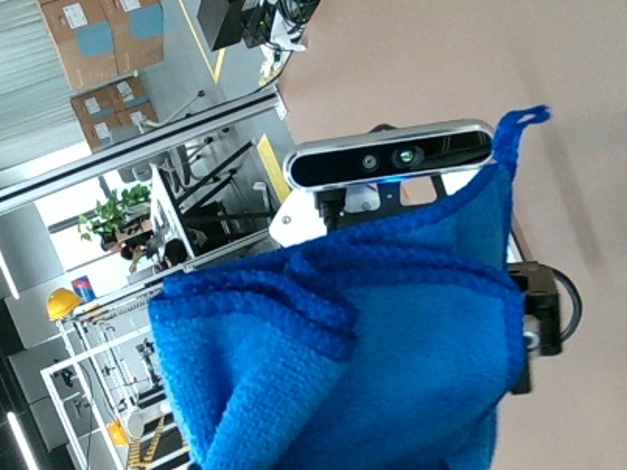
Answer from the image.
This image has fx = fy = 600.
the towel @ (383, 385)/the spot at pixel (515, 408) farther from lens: The spot at pixel (515, 408)
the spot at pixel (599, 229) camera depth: 0.66 meters
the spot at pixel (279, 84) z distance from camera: 1.37 meters
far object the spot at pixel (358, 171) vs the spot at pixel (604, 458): The spot at pixel (604, 458)
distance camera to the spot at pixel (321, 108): 1.20 meters
